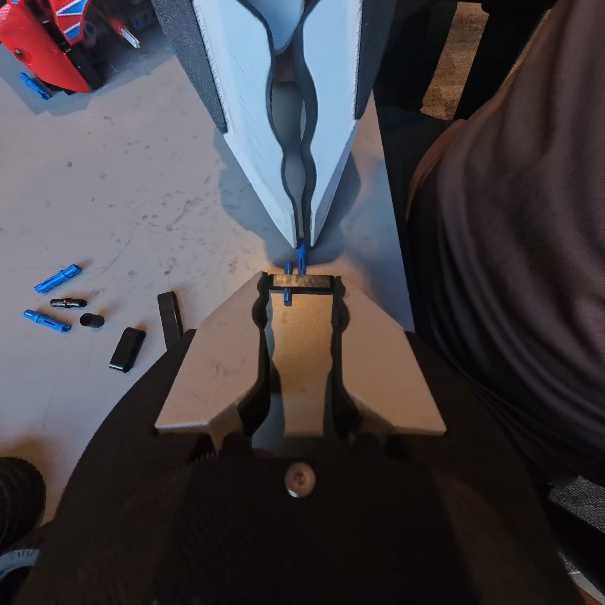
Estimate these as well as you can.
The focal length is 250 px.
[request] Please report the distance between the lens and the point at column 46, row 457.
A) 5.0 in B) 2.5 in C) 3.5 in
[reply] A)
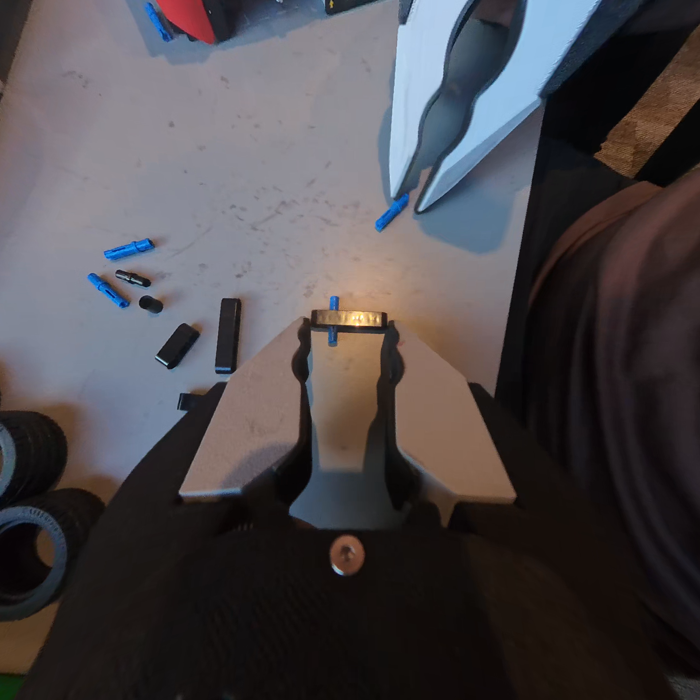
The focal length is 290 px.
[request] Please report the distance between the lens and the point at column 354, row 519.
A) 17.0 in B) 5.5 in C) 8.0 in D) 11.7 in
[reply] B)
